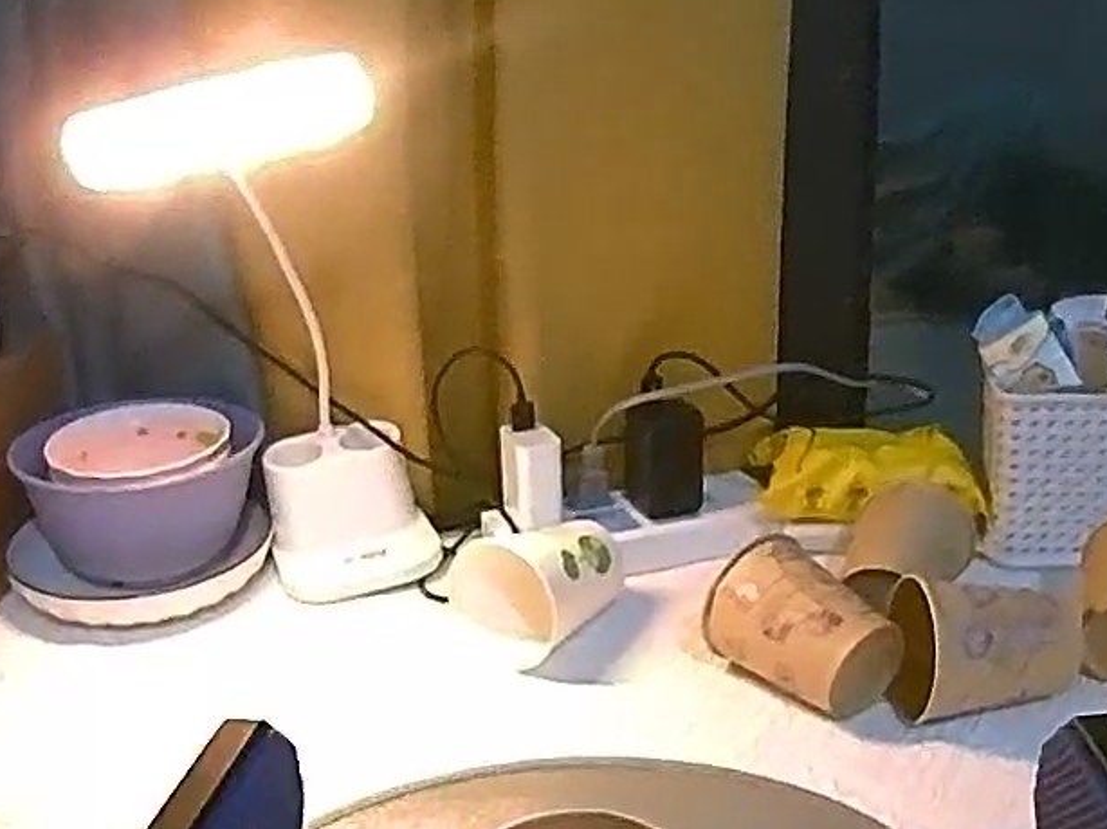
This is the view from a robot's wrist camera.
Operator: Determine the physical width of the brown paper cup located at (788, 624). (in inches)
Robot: Around 2.4 inches.
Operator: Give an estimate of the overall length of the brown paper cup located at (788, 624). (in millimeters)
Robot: Around 99 millimeters.
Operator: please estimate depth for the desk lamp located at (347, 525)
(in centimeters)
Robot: Around 67.5 centimeters.
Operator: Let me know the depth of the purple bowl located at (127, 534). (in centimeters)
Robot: Around 58.2 centimeters.
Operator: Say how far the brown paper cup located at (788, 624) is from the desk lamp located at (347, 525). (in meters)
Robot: Around 0.303 meters.
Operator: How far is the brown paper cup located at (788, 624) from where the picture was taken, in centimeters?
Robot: Around 52.3 centimeters.
